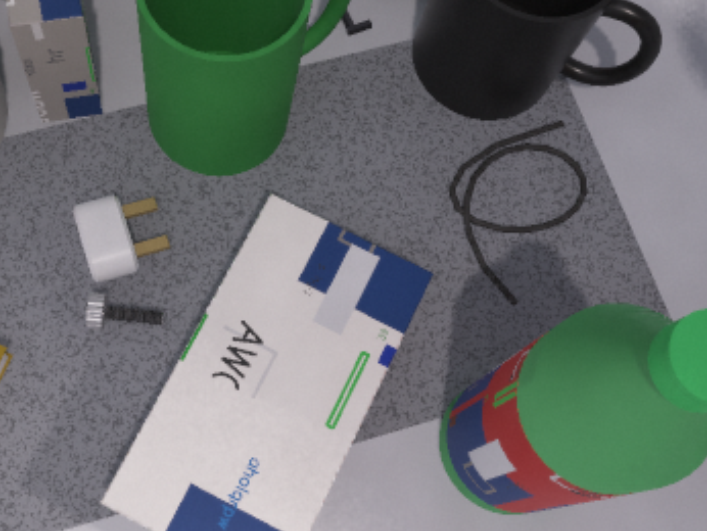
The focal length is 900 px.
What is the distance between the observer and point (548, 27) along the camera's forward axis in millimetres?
440

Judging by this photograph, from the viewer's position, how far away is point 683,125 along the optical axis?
54.2cm

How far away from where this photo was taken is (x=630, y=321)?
323mm

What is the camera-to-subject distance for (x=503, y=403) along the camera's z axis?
1.193 ft

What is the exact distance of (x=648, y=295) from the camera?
1.645 ft

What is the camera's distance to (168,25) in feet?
1.503

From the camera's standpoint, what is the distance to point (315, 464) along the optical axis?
406 millimetres

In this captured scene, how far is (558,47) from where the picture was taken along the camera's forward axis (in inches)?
18.14

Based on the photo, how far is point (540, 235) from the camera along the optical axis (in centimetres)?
50.3
